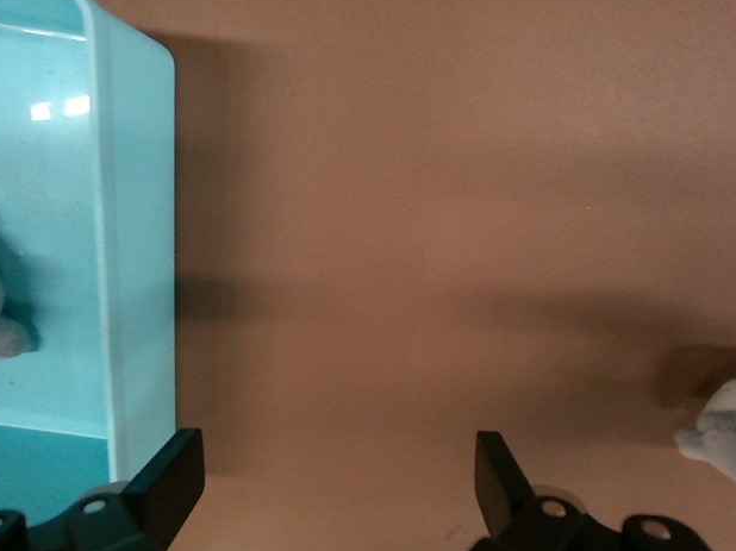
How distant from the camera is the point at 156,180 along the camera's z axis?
277mm

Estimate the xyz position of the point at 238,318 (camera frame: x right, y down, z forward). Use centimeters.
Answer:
(-9.5, 3.2, 33.9)

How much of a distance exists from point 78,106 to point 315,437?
0.29 m

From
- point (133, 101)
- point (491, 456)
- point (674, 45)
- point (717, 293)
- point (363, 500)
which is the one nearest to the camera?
point (491, 456)

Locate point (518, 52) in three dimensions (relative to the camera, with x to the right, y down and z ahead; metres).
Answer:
(0.091, -0.135, 0.279)

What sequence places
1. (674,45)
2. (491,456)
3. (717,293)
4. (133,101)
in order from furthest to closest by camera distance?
(717,293), (674,45), (133,101), (491,456)

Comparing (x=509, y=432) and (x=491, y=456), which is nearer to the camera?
(x=491, y=456)

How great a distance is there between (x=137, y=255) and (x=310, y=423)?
7.36 inches

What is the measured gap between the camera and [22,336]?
343mm

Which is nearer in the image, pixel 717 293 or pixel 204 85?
pixel 204 85

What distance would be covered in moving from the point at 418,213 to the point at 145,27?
204 millimetres

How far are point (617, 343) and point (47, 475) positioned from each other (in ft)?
1.42

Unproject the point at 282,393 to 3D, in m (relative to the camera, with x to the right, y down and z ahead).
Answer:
(-0.066, 0.092, 0.358)

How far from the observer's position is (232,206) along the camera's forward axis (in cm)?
31.3

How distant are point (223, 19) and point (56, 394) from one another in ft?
1.02

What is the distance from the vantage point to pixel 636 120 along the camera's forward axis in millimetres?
289

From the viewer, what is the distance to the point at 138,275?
0.866 feet

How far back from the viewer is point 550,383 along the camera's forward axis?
34.8cm

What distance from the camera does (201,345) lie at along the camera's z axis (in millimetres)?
347

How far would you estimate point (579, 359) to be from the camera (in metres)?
0.34

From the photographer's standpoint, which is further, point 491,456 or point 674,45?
point 674,45

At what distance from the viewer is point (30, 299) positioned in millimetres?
339

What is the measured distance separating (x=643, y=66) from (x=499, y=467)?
0.27 meters
